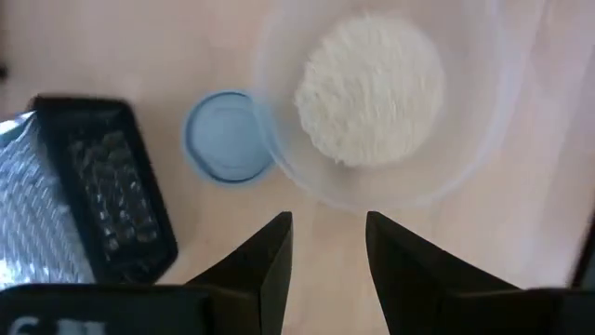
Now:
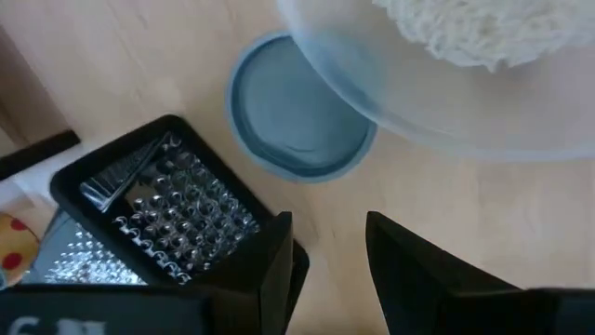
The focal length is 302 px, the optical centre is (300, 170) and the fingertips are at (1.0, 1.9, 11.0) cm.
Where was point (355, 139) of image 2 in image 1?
[255, 169]
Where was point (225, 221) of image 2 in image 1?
[123, 202]
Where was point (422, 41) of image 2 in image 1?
[310, 134]
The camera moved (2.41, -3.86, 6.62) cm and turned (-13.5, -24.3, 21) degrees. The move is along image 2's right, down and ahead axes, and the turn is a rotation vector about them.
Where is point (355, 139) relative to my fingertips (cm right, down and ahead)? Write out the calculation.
In image 1: (255, 169)
Lens distortion: small
With the camera's turn undone = (255, 169) rotated by (13.5, 24.3, -21) degrees = (373, 89)
Parallax in y = 89 − 139 = -50 px
Pixels from centre = 89 − 170 = -81 px
Depth = (focal length × move down − pixels from centre × move ahead) ÷ parallax = (302 × (-3.86) − (-81) × 6.62) ÷ (-50) = (-1165.72 − (-536.22)) ÷ (-50) = -629.5 ÷ (-50) = 12.6 cm
Right of the camera = (x − centre x) × depth ÷ focal length = (355 − 300) × 12.6 ÷ 302 = 2.3 cm
Down from the camera = (y − centre y) × depth ÷ focal length = (139 − 170) × 12.6 ÷ 302 = -1.3 cm
From the fingertips = (right, down, depth) − fingertips = (2.3, -1.3, 12.6) − (1.0, 1.9, 11.0) = (1.3, -3.2, 1.6) cm
Between the fingers? no
